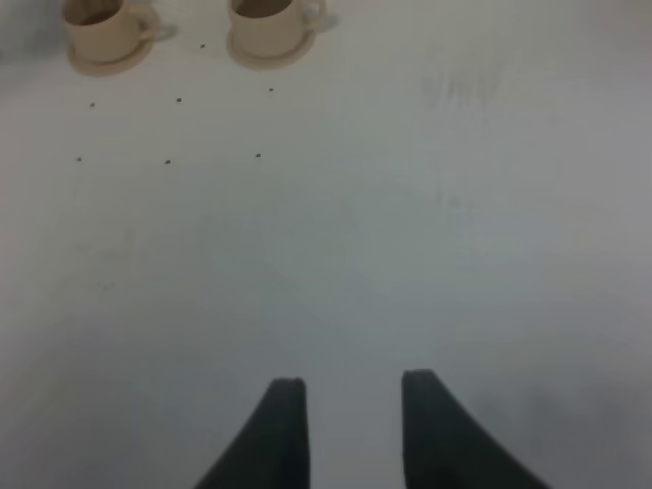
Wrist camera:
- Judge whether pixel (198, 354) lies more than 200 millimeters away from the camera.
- Yes
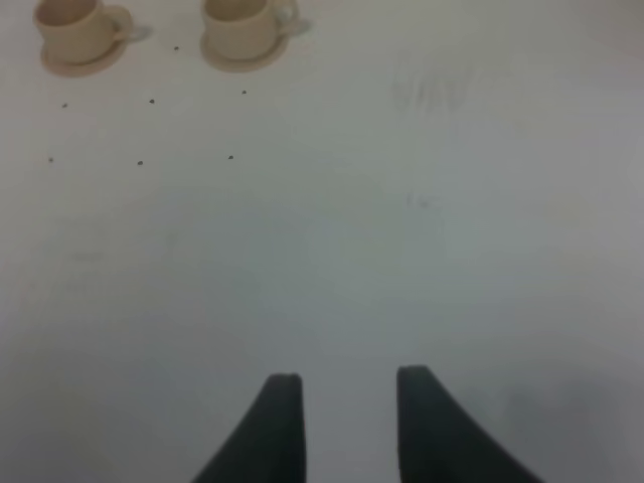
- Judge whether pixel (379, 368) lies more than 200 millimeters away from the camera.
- Yes
